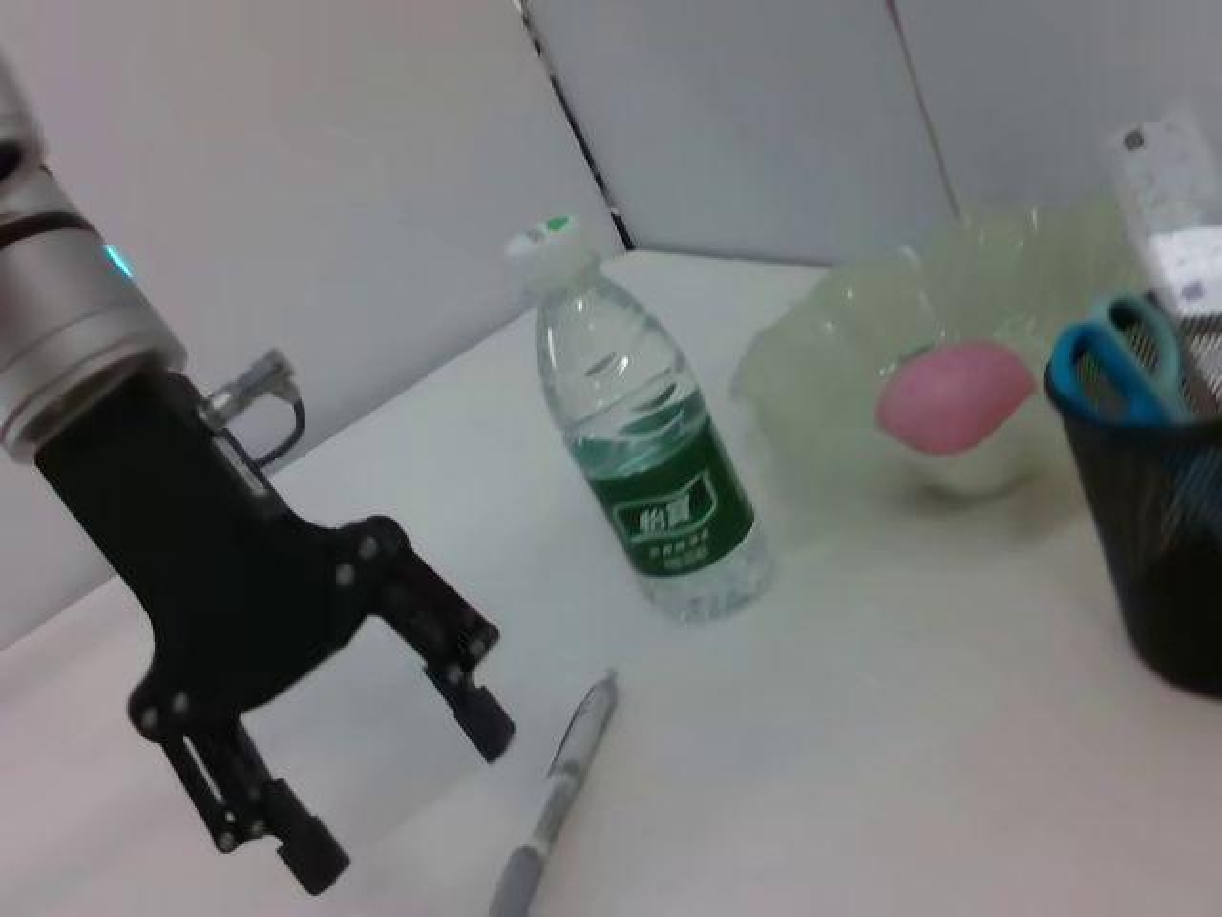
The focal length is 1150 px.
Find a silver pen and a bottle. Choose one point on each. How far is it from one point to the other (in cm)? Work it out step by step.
Silver pen: pixel (558, 788), depth: about 43.4 cm
Bottle: pixel (652, 465), depth: about 45.3 cm
Offset across the image: about 12.6 cm
Depth offset = 45.3 - 43.4 = 1.9 cm
Total distance = sqrt(offset across the image^2 + depth offset^2) = sqrt(12.6^2 + 1.9^2) = 12.7 cm
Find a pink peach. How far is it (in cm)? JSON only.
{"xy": [953, 398], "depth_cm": 46.3}
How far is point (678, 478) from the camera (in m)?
0.457
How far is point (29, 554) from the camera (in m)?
0.816
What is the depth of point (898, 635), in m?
0.438
